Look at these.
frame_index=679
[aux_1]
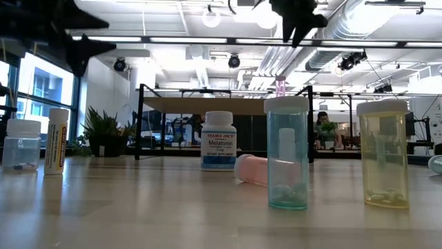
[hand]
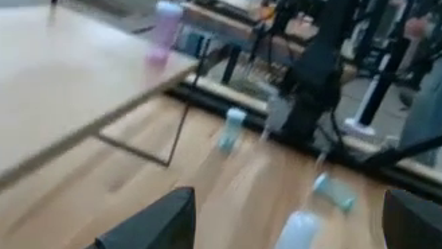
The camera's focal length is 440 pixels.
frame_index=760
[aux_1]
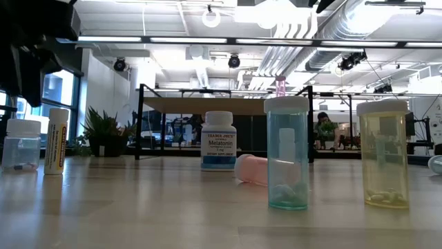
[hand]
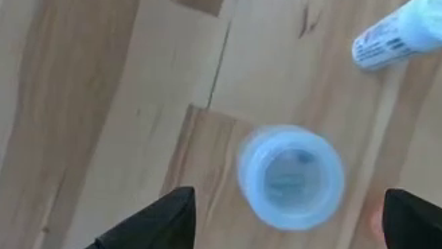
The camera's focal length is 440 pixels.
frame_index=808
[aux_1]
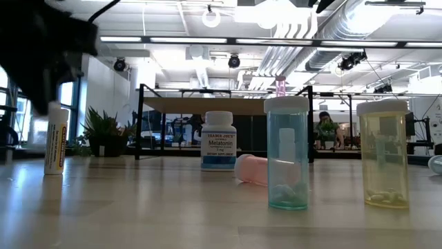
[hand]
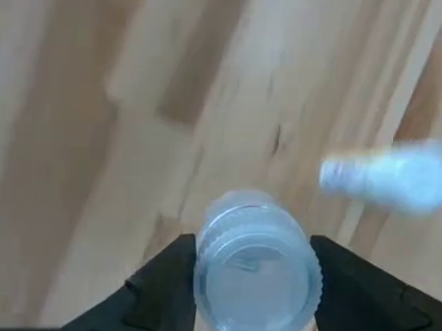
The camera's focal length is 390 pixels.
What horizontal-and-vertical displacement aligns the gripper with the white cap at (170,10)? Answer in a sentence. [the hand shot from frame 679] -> To face the white cap at (170,10) head-on, the hand should translate 10.1 centimetres to the left and 2.3 centimetres up.
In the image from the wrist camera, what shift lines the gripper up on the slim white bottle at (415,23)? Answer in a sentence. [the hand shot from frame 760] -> The sideways and vertical offset from the gripper's axis to the slim white bottle at (415,23) is 3.7 centimetres to the right and 4.2 centimetres up.
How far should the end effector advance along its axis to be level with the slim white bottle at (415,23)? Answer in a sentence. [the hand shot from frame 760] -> Only counting the approach direction, the slim white bottle at (415,23) is forward of the fingertip plane by 3.7 centimetres.
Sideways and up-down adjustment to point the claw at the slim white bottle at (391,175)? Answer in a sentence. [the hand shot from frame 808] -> Centering the claw on the slim white bottle at (391,175) means moving it 3.9 centimetres to the right and 2.0 centimetres up.
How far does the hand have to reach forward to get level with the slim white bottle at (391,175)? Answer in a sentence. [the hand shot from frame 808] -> The forward distance from the fingertips along the gripper's pointing direction to the slim white bottle at (391,175) is 1.2 centimetres.
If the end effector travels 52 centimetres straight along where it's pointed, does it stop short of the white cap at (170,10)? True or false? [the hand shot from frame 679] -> false
